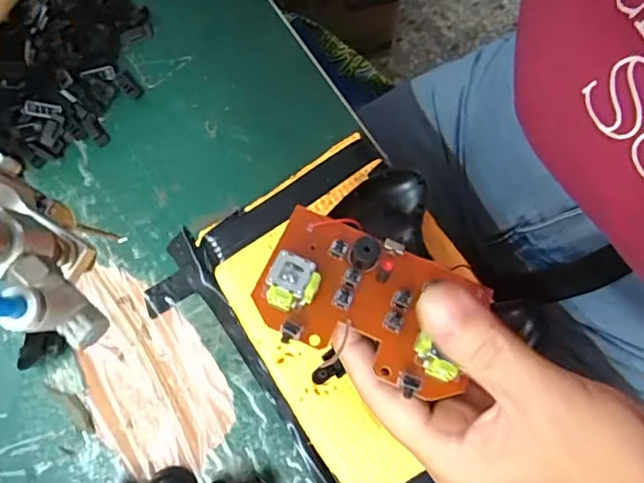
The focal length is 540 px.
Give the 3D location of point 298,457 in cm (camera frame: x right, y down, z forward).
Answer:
(-1.2, 11.6, 29.1)

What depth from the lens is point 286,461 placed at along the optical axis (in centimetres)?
29.0

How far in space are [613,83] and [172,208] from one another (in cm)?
23.6

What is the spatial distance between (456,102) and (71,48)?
30.9 cm

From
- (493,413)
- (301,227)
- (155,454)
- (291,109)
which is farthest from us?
(291,109)

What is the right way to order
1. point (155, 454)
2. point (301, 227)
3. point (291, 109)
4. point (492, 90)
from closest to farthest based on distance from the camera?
1. point (301, 227)
2. point (155, 454)
3. point (291, 109)
4. point (492, 90)

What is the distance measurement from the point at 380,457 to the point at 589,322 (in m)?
0.235

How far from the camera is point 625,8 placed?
21.4cm

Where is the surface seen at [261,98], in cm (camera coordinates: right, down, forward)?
(-3.7, -8.8, 33.3)

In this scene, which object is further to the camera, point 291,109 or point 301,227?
point 291,109

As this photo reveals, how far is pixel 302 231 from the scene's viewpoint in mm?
230

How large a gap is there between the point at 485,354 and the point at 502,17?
1.172 metres

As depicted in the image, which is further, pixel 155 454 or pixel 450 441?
pixel 155 454

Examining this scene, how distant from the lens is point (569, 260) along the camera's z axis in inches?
15.26

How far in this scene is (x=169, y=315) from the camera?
30.8 centimetres

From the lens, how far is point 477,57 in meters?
0.509

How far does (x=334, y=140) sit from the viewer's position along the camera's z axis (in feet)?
1.054

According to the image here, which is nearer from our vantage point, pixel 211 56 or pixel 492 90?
pixel 211 56

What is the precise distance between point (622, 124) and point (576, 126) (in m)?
0.021

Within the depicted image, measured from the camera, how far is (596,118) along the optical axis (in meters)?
0.245

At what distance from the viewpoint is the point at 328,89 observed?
1.088 feet

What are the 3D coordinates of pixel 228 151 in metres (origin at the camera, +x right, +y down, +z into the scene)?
(-0.056, -0.054, 0.326)

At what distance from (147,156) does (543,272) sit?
294mm
